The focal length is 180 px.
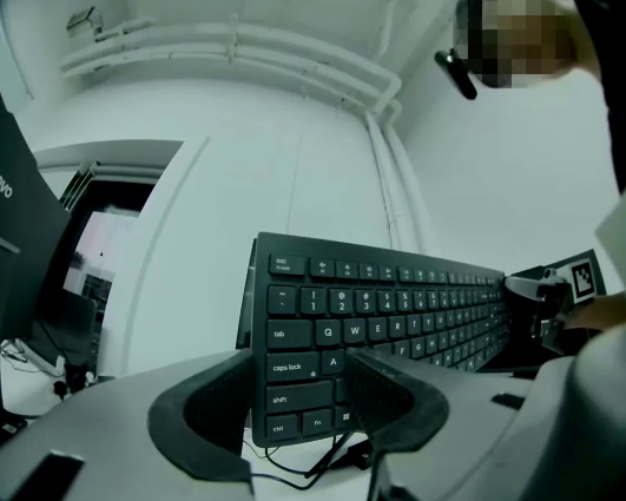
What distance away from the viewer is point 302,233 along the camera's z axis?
2.327ft

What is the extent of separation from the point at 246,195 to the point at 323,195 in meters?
0.354

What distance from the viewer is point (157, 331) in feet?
1.273

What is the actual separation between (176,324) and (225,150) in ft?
2.619

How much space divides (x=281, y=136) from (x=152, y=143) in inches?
27.55

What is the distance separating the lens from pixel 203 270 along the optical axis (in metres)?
0.519

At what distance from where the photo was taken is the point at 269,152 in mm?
845

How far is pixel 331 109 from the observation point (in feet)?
4.386

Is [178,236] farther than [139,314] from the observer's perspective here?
Yes

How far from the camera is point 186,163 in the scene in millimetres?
636

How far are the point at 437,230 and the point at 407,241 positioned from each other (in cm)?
53.7

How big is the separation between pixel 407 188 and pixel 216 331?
128.8 centimetres

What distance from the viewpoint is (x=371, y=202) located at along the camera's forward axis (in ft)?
3.105

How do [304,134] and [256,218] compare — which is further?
[304,134]

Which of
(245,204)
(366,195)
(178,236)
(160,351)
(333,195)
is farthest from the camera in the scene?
(366,195)

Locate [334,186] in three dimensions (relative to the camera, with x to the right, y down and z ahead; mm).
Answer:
(110, -326, 891)

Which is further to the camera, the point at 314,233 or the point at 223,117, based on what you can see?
the point at 223,117

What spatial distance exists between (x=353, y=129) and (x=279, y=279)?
5.142ft

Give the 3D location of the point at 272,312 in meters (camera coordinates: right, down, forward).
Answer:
(-0.022, 0.034, 0.091)

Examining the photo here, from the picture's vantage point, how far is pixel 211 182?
665 millimetres

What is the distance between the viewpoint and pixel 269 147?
0.859 meters

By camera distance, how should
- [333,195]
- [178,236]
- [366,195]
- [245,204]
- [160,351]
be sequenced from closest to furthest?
[160,351]
[178,236]
[245,204]
[333,195]
[366,195]

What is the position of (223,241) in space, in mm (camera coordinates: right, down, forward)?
(-316, -37, 584)
